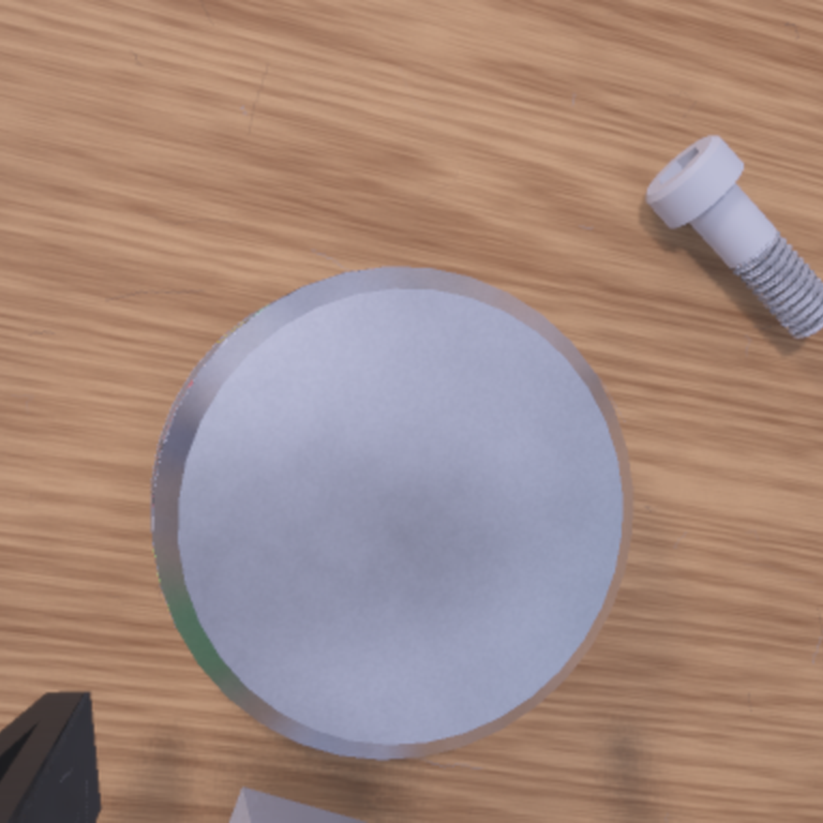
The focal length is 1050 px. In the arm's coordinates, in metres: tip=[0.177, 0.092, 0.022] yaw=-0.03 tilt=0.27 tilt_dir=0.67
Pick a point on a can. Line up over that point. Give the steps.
Can: at (391, 511)
Going straight down, the gripper lands at: (359, 612)
Gap right in the image ≈ 0.006 m
Gap up in the image ≈ 0.016 m
Image right, in the arm's axes = (cos(yaw), sin(yaw)) = (cos(-0.03), sin(-0.03)) = (1.000, -0.030)
Image up, in the arm's axes = (-sin(yaw), cos(yaw)) = (0.030, 1.000)
Move = gap right × image right + gap up × image up = 0.006 × (1.000, -0.030) + 0.016 × (0.030, 1.000) = (0.006, 0.016) m
Target = tip + move = (0.177, 0.092) + (0.006, 0.016) = (0.183, 0.108) m
Length of the move = √(0.006² + 0.016²) = 0.017 m
Already lined up (within 0.02 m)? 0.017 < 0.02, so yes
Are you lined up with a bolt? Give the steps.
Bolt: at (740, 234)
Going straight down, the gripper lands at: (359, 612)
Gap right in the image ≈ 0.083 m
Gap up in the image ≈ 0.065 m
Image right, in the arm's axes = (cos(yaw), sin(yaw)) = (cos(-0.03), sin(-0.03)) = (1.000, -0.030)
Image up, in the arm's axes = (-sin(yaw), cos(yaw)) = (0.030, 1.000)
Move = gap right × image right + gap up × image up = 0.083 × (1.000, -0.030) + 0.065 × (0.030, 1.000) = (0.085, 0.063) m
Target = tip + move = (0.177, 0.092) + (0.085, 0.063) = (0.262, 0.155) m
Length of the move = √(0.085² + 0.063²) = 0.106 m
Lined up (within 0.02 m)? 0.106 ≥ 0.02, so no
